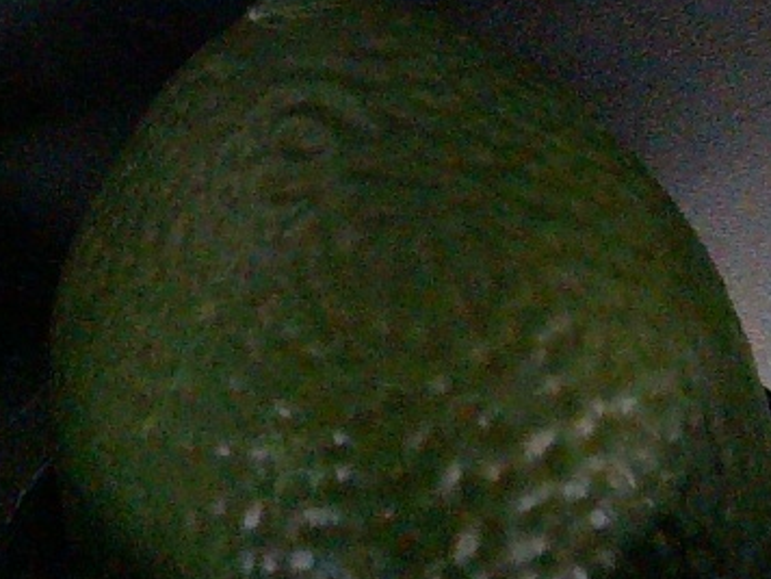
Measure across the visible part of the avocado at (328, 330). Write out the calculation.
Actual size ≈ 5.8 cm
Edge pixels: (53, 330), (741, 330)
Size in the image = 741 − 53 = 688 px
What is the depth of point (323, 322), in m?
0.061
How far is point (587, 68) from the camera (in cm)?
10.8
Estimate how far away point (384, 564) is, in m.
0.058
